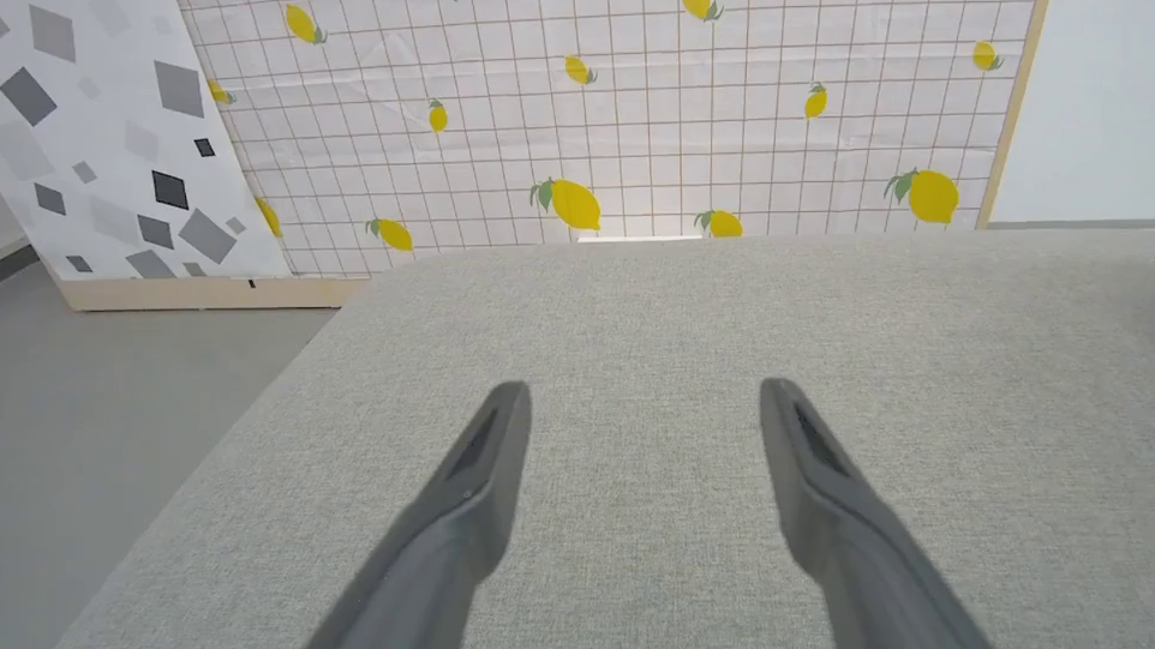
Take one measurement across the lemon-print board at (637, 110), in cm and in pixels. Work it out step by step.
True size ≈ 124.4 cm
Edges: (219, 110), (1009, 110)
Size in pixels = 1009 - 219 = 790 px
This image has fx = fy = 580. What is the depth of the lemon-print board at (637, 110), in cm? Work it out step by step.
Depth = focal length · true size / size in pixels = 580 · 124.4 / 790 = 91.3 cm
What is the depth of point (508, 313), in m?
0.41
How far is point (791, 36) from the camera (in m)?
0.82
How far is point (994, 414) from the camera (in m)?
0.29
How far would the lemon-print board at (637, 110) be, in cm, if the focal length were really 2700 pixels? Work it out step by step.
Depth = focal length · true size / size in pixels = 2700 · 124.4 / 790 = 425.2 cm
